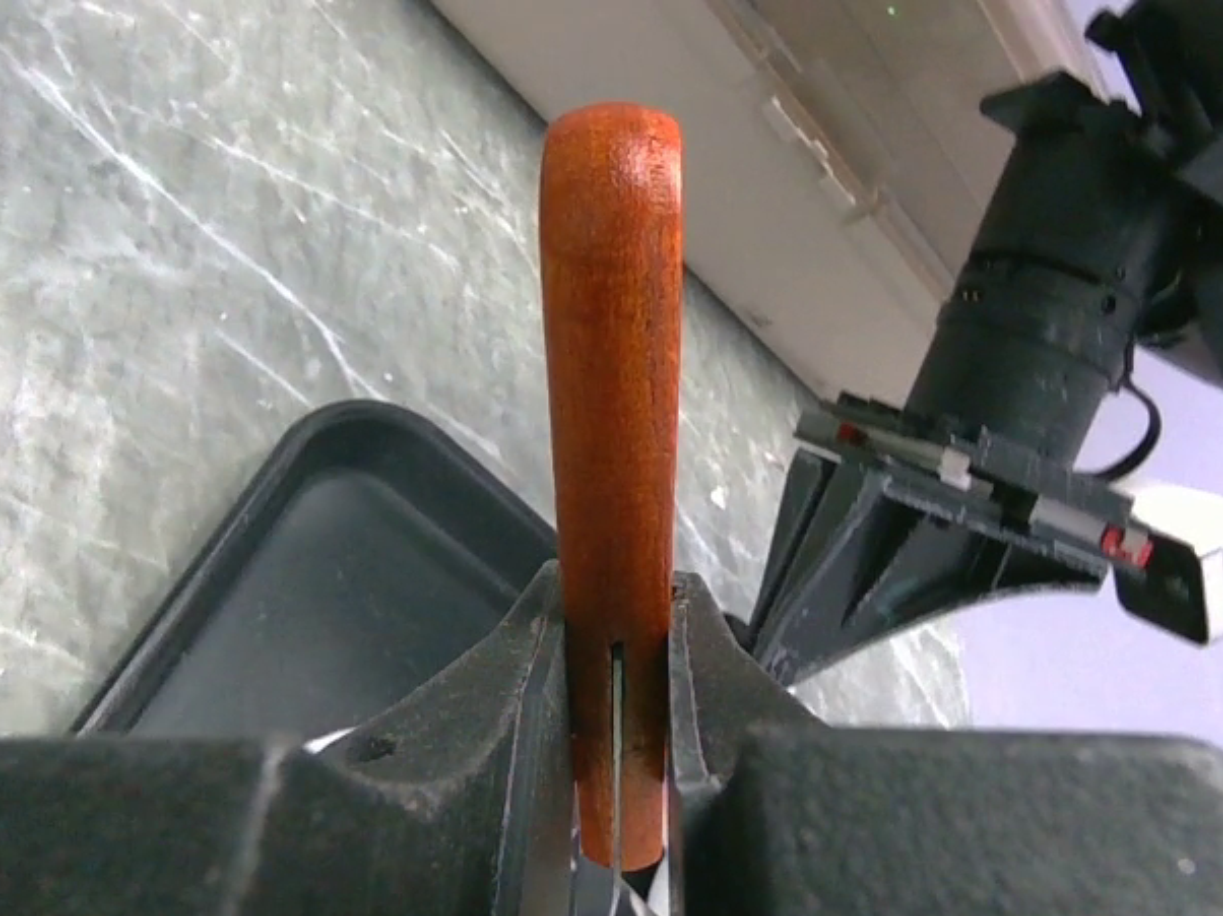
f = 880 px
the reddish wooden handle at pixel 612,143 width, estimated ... 1.4cm
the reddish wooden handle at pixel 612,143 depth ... 8.6cm
